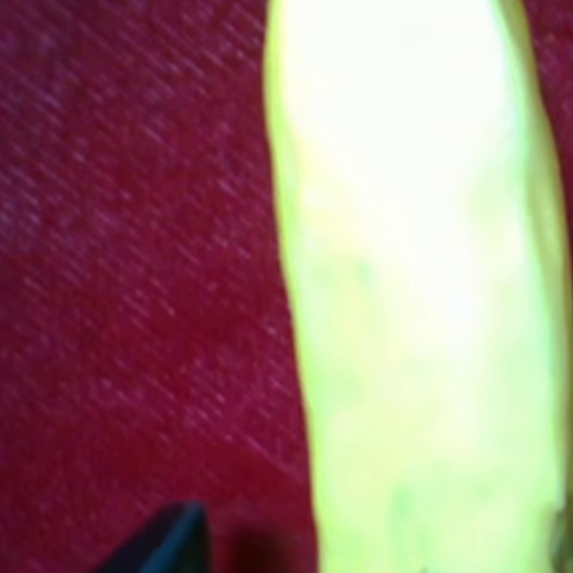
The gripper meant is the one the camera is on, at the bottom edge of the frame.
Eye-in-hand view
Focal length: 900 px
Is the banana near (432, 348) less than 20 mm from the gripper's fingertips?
no

